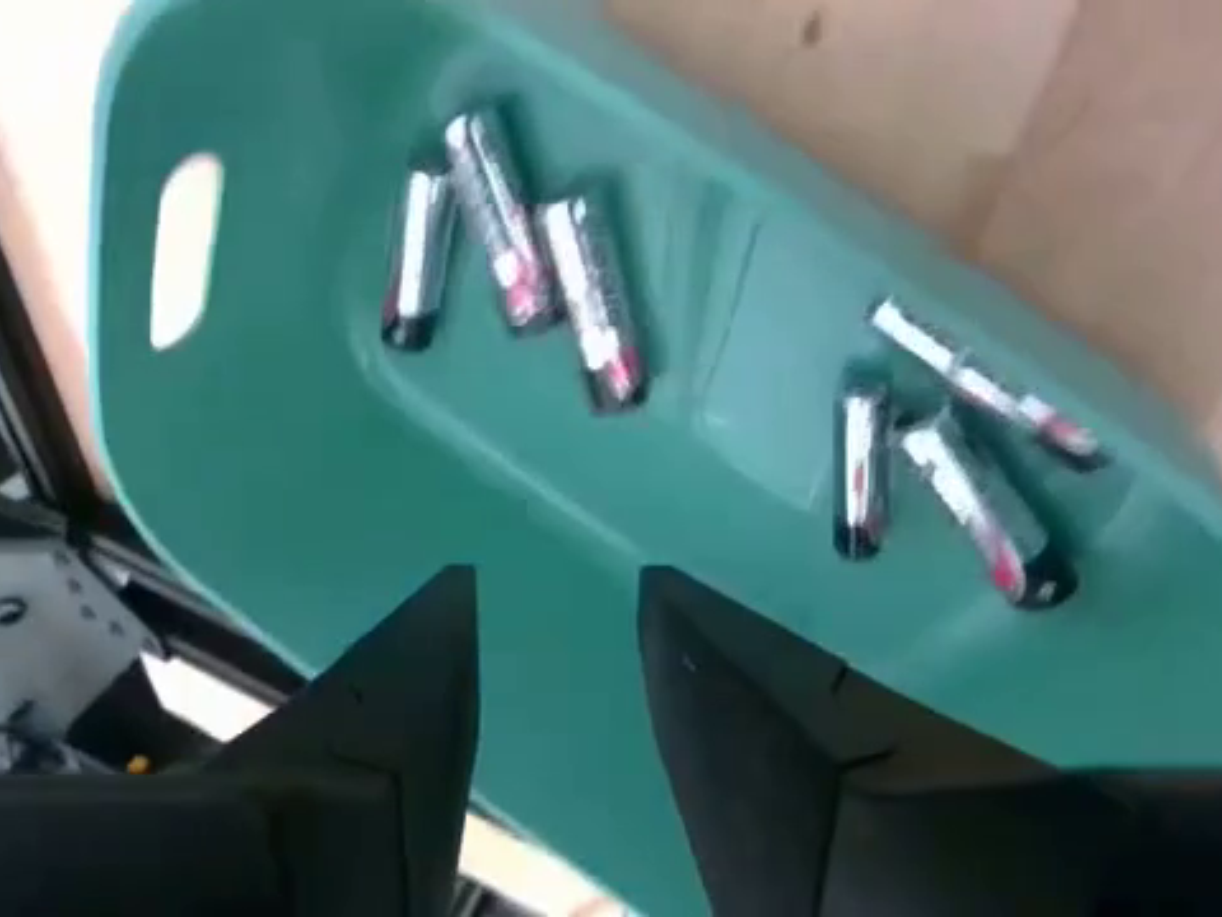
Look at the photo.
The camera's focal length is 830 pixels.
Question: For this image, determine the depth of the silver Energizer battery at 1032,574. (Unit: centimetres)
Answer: around 16.6 cm

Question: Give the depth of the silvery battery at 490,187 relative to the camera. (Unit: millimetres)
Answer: around 177 mm

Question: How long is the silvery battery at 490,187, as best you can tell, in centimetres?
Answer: around 4.9 cm

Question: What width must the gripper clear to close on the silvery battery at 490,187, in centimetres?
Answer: around 1.4 cm

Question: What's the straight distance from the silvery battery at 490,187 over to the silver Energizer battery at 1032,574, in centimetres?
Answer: around 13.8 cm

